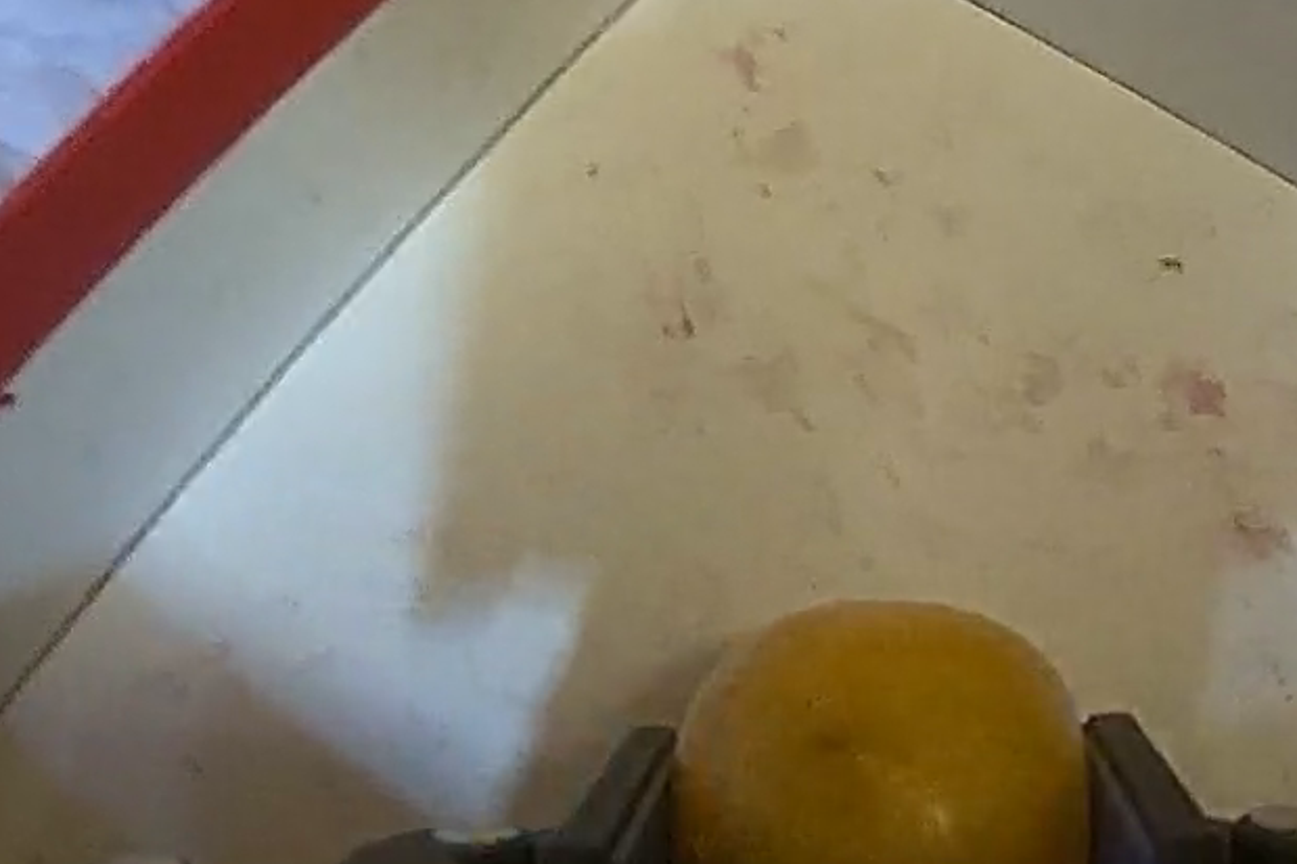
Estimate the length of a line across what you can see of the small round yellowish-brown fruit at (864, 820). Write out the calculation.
True size ≈ 3.6 cm
Endpoints: (676, 820), (1086, 820)
Apparent size = 1086 - 676 = 410 px
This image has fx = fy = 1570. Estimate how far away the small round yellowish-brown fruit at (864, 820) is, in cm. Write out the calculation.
Distance from the camera = focal length · true size / apparent size = 1570 · 3.6 / 410 = 13.8 cm
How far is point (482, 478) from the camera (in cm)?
19.9
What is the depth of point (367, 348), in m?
0.205
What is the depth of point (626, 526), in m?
0.199
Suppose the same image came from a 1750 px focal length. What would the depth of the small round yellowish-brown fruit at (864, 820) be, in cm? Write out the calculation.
Distance from the camera = focal length · true size / apparent size = 1750 · 3.6 / 410 = 15.4 cm
